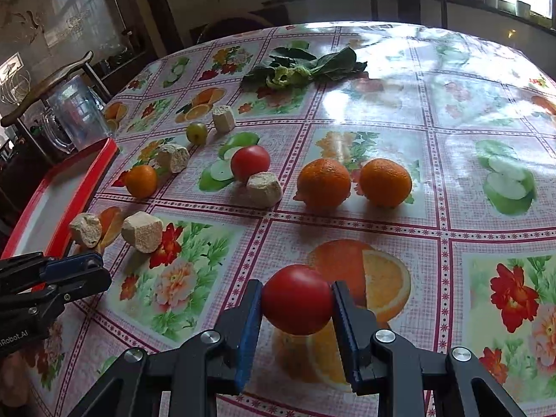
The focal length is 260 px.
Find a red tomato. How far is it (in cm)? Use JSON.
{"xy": [296, 300], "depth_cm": 10.2}
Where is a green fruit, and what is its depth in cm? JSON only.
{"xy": [197, 131], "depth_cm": 26.1}
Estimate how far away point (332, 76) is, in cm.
29.4
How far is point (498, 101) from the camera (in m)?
0.212
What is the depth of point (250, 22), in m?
1.328
